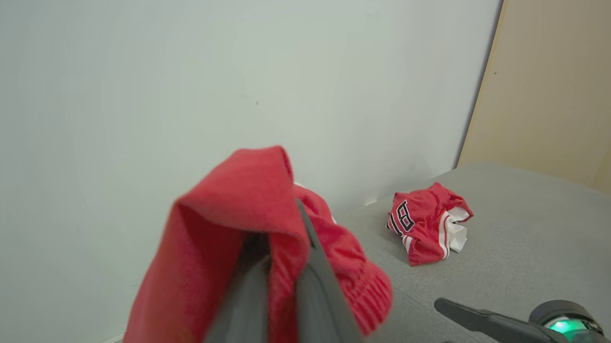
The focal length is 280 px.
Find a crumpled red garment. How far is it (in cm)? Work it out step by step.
Position in the image: (424, 226)
Opposite edges: (396, 233), (472, 211)
Size in pixels = sqrt((472 - 396)**2 + (233 - 211)**2) = 79 px
Physical size ~ 15.7 cm
Depth = focal length * physical size / size in pixels = 280 * 15.7 / 79 = 55.6 cm
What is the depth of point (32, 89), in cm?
42.3
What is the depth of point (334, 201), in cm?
102.0
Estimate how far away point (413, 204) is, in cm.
56.9
